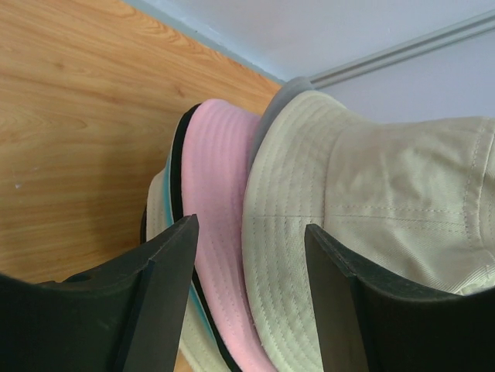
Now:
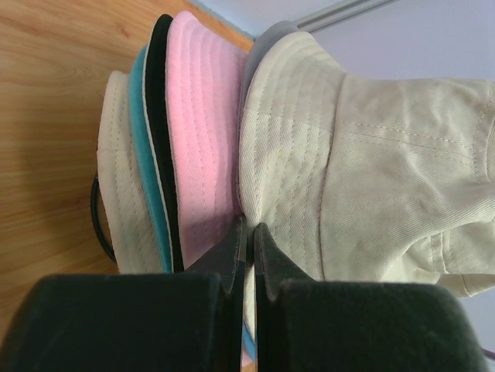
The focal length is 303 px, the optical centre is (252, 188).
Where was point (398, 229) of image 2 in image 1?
hidden
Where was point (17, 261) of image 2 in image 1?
hidden
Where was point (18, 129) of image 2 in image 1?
[97, 182]
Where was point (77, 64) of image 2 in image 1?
[143, 124]
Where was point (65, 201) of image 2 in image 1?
[126, 241]
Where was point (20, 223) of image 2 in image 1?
[93, 260]
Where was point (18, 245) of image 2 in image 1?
hidden
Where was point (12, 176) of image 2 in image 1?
[90, 221]
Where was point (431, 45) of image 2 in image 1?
[461, 95]
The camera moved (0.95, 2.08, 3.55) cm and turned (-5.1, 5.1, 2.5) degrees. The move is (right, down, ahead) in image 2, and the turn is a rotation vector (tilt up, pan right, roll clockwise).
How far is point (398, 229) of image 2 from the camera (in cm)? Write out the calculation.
In image 1: hidden, so can't triangulate
Depth: about 14.7 cm
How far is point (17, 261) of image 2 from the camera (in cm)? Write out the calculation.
In image 1: hidden, so can't triangulate
Depth: about 21.2 cm
